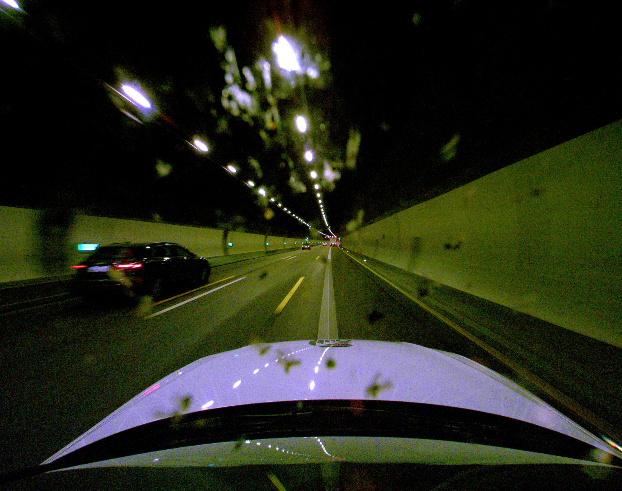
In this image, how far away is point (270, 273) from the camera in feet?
43.0

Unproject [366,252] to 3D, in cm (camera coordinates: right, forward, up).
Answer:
(574, 2666, -72)

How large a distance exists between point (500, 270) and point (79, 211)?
17973 millimetres

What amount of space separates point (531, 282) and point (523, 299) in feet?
1.18

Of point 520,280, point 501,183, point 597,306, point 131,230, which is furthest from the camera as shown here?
point 131,230

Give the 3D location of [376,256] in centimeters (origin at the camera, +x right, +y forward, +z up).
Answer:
(529, 2082, -88)

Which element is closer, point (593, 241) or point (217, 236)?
point (593, 241)

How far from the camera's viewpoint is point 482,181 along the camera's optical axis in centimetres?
627

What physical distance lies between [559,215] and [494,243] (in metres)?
1.83

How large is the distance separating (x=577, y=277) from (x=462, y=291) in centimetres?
310

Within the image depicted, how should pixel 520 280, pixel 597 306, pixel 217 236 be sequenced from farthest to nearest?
pixel 217 236 → pixel 520 280 → pixel 597 306

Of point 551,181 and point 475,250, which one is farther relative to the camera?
point 475,250

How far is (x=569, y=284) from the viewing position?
403 cm

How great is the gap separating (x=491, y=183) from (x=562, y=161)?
187cm

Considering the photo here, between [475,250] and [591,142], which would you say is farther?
[475,250]

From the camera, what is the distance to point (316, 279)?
10.9 m

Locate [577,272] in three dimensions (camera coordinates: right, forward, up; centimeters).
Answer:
(423, 392, -42)

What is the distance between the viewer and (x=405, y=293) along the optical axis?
24.2 feet

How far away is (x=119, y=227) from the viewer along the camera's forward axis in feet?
54.8

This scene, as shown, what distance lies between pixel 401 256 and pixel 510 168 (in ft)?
28.9

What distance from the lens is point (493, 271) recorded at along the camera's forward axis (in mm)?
5969

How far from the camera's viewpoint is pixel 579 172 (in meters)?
3.86

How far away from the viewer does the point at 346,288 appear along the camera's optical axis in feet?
28.0
